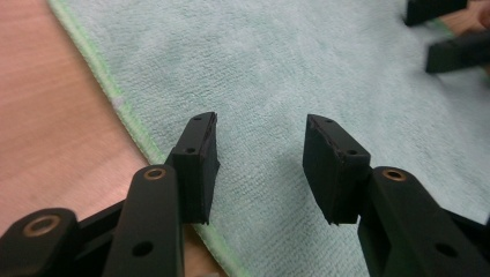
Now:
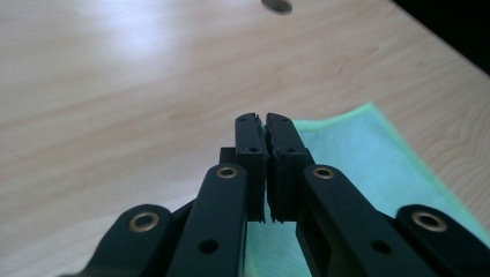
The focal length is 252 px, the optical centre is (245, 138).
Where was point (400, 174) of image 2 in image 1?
[369, 13]
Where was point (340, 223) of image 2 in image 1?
on the gripper
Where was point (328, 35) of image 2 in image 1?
out of view
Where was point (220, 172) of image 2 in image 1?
on the gripper
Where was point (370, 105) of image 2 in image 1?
out of view
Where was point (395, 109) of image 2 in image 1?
out of view
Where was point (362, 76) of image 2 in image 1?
out of view
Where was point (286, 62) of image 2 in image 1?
out of view
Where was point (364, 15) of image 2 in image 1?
out of view
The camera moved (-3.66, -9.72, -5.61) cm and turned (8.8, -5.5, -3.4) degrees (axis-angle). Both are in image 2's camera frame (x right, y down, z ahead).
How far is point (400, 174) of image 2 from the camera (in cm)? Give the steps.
Same point in image 1: (369, 13)
Lens distortion: small
Without the rotation = (369, 13) rotated by (-8.8, 5.5, 3.4) degrees = (398, 61)
Disparity in y = 61 - 174 = -113 px
Pixels from centre = 61 - 138 = -77 px
Depth = (focal length · move down - pixels from centre · move ahead) / disparity = (252 · (-9.72) - (-77) · (-5.61)) / (-113) = (-2449.44 - 431.97) / (-113) = -2881.41 / (-113) = 25.5 cm
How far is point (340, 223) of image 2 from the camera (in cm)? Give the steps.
Same point in image 1: it moves with the camera, so can't triangulate
Depth ≈ 5.6 cm
